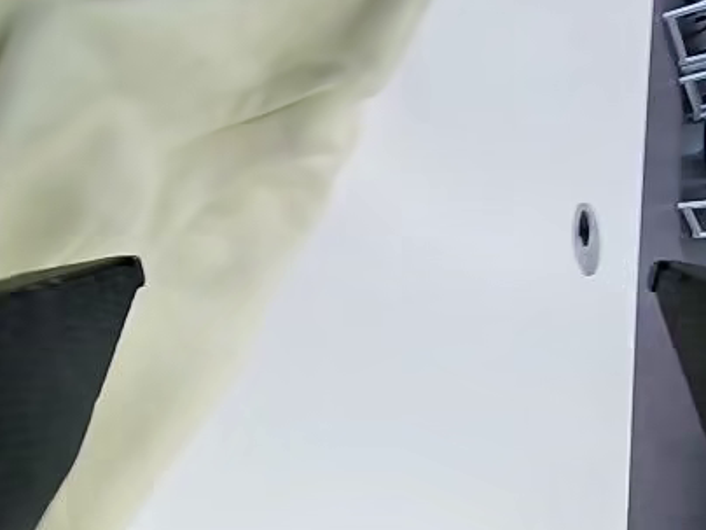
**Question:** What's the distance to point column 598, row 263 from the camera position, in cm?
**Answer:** About 43.2cm.

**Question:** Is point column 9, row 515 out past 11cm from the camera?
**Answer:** No.

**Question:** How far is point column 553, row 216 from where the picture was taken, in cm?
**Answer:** 37.8cm.

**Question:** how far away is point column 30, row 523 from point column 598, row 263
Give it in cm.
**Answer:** Around 43.6cm, point to point.

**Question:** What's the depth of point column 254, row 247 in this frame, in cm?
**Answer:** About 18.3cm from the camera.

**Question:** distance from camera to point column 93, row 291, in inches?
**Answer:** The depth is 3.5in.

